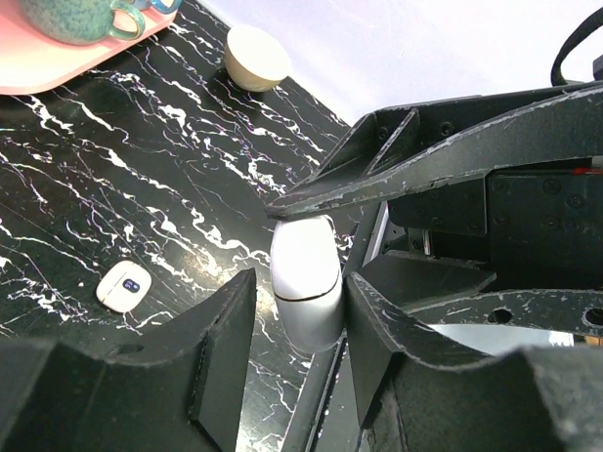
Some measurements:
less depth (point [456, 281] vs point [61, 181]): point [456, 281]
measured depth of point [366, 241]: 26.3in
camera range to point [315, 442]: 18.3in
